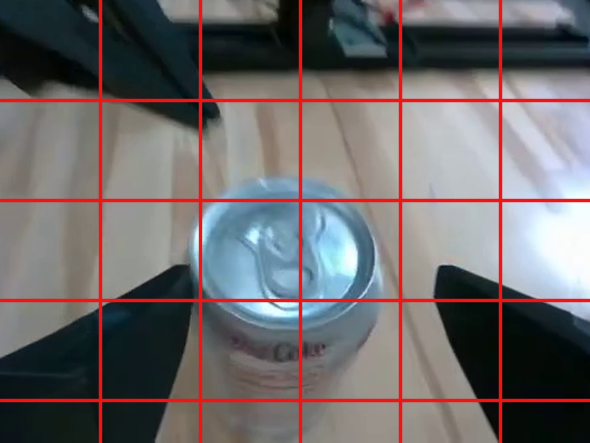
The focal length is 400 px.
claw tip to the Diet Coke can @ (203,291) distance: 33 mm
